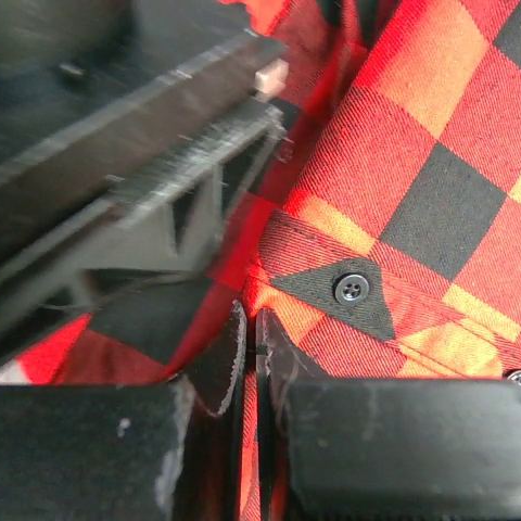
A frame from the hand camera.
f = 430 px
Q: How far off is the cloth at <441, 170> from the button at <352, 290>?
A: about 6 centimetres
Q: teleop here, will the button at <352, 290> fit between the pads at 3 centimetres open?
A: yes
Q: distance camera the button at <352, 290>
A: about 15 centimetres
